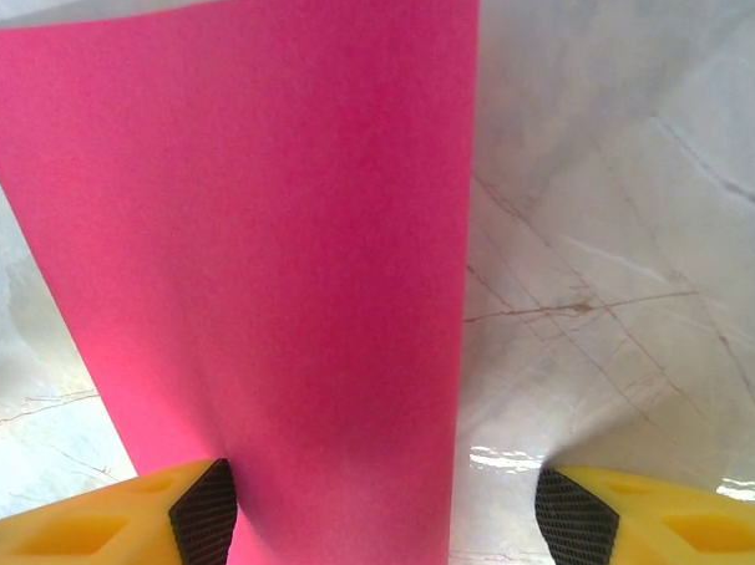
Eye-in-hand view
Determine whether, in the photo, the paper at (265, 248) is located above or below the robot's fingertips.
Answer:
above
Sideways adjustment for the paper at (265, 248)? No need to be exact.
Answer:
left 2 cm
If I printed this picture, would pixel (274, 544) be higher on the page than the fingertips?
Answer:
no
